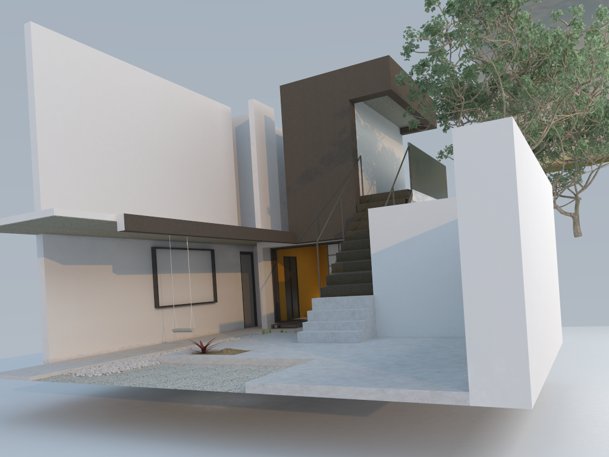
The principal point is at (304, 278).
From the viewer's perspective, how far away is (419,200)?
1192 centimetres

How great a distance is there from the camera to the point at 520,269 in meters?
4.23

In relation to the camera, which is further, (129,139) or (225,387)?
(129,139)

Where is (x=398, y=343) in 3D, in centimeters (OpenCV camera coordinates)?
(145, 100, 805)

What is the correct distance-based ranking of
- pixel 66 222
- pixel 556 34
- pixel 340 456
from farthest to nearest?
pixel 556 34, pixel 66 222, pixel 340 456

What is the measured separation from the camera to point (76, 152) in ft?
31.3

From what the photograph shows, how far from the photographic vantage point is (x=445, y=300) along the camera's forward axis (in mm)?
8544

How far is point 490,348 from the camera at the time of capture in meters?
4.35

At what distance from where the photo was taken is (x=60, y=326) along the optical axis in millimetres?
9050

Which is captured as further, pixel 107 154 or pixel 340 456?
pixel 107 154

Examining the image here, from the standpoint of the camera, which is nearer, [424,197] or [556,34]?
[556,34]

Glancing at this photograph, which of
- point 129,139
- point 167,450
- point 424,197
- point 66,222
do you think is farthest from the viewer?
point 424,197

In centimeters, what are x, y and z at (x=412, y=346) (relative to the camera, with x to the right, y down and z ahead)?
(156, 99, 761)

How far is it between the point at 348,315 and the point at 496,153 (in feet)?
16.6

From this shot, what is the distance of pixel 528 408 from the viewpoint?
4221 mm

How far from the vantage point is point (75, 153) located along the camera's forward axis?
9.52 m

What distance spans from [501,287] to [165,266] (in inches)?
330

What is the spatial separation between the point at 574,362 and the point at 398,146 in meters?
7.42

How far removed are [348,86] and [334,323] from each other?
571 centimetres

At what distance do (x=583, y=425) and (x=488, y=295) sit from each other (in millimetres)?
2604

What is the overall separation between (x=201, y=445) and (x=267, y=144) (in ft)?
30.8

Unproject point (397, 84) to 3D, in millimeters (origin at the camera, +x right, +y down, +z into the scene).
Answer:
(1847, -3836, 10422)

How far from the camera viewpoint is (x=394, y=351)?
7228 mm
